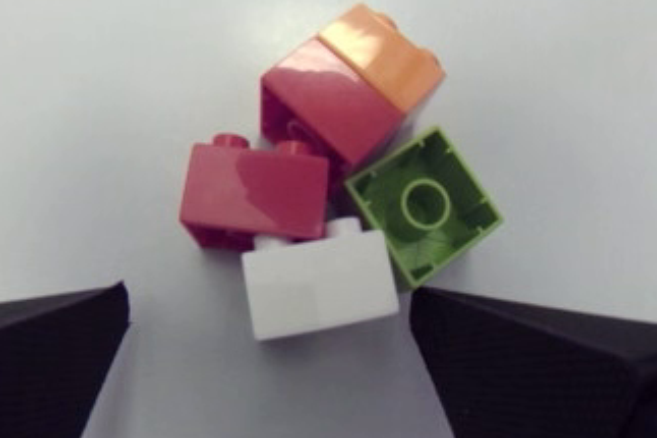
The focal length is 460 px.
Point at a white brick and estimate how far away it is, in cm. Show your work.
Position in the image: (318, 278)
Edges: (246, 294), (391, 262)
Apparent size = √((391 - 246)² + (294 - 262)²) = 148 px
Actual size ≈ 3.2 cm
Depth = focal length · actual size / apparent size = 460 · 3.2 / 148 = 9.9 cm
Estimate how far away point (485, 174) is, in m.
0.136
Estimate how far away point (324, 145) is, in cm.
10.8
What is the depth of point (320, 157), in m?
0.113
